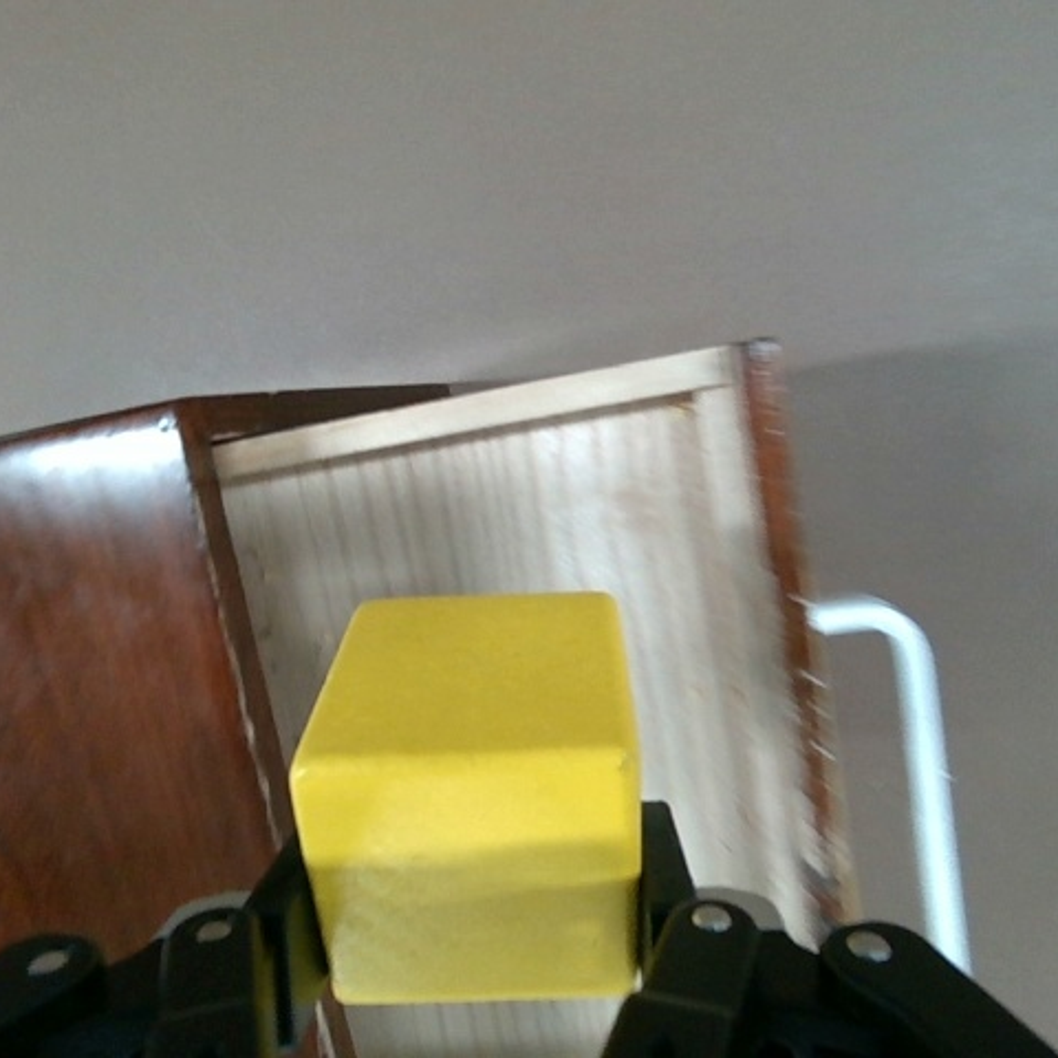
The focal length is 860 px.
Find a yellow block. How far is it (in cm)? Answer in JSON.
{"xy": [472, 794], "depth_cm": 12.5}
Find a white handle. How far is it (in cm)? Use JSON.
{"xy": [926, 752], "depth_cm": 38.2}
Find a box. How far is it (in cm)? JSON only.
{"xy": [9, 706], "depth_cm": 21.9}
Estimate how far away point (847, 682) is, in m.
0.392
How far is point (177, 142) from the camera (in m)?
0.412
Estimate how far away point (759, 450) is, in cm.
21.2
